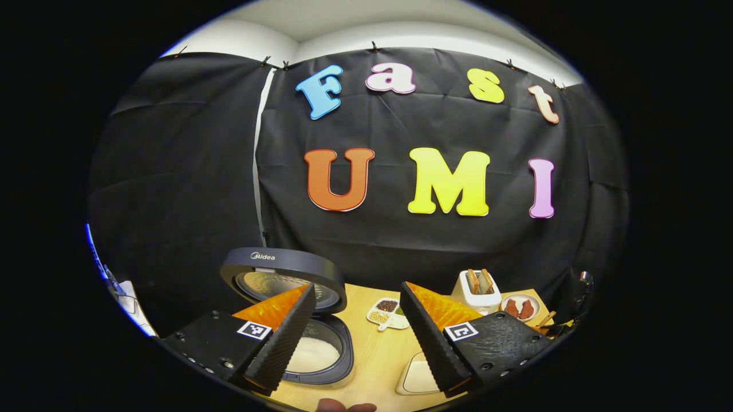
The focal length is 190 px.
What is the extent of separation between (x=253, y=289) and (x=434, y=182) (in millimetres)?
731

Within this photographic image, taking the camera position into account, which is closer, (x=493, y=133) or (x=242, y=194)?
(x=493, y=133)

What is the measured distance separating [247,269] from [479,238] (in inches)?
32.01

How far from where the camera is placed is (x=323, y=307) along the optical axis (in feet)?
1.041

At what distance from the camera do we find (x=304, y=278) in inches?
8.70

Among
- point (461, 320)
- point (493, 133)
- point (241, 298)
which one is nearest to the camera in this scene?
point (461, 320)

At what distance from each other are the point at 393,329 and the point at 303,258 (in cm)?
46.6

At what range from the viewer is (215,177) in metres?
0.617

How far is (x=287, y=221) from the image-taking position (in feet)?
2.735

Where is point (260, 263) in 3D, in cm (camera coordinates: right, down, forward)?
(-13.7, 8.4, 20.1)

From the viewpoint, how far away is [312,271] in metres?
0.220

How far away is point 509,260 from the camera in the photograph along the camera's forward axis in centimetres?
63.2

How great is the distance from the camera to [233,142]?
67.4 cm

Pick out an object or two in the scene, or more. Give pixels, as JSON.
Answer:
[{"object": "rice cooker", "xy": [345, 357]}]

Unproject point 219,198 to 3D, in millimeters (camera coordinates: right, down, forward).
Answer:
(-676, -44, 648)

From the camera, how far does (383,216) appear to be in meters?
0.764

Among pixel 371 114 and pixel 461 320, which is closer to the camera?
pixel 461 320

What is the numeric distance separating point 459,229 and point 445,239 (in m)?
0.078
